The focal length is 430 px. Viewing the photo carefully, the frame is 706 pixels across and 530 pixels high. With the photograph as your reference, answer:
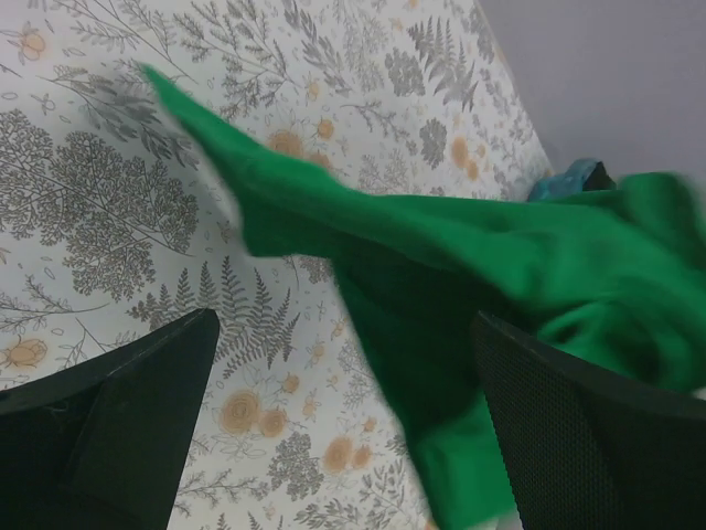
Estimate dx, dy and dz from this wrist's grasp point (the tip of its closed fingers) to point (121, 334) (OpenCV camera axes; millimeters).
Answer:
(-159, 29, 160)

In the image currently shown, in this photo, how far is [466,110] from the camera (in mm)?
583

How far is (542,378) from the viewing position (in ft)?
0.315

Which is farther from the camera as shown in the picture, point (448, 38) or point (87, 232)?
point (448, 38)

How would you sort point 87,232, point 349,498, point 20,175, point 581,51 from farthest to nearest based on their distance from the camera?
point 581,51, point 349,498, point 87,232, point 20,175

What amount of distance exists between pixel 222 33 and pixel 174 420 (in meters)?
0.323

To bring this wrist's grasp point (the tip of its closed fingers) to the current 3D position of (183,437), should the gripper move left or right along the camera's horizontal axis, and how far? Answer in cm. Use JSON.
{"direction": "left", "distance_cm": 4.5}

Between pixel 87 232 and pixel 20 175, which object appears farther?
pixel 87 232

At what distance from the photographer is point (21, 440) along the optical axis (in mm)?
62

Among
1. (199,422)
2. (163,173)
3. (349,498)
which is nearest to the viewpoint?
(163,173)

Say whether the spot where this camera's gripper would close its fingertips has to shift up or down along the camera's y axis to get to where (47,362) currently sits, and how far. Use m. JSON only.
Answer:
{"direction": "down", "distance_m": 0.043}

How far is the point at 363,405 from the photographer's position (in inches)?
19.50

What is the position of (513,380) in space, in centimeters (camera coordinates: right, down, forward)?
(4.4, 2.9, 11.2)

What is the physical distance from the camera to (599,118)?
688 mm

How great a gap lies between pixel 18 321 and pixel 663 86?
78.6 centimetres

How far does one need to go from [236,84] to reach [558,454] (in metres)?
0.351

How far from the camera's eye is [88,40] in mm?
279

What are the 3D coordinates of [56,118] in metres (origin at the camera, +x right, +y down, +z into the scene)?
(-0.182, -0.095, 0.271)

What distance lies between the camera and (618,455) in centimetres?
6.9

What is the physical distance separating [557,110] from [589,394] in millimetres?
755

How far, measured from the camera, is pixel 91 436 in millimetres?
78

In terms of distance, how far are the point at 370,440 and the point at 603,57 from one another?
604mm

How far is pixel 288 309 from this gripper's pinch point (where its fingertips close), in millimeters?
267

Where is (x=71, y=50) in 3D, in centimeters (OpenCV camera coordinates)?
(-17.4, -14.0, 27.3)

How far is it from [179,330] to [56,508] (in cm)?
5.4

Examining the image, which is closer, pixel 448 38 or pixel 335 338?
pixel 335 338

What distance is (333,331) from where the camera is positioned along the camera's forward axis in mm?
452
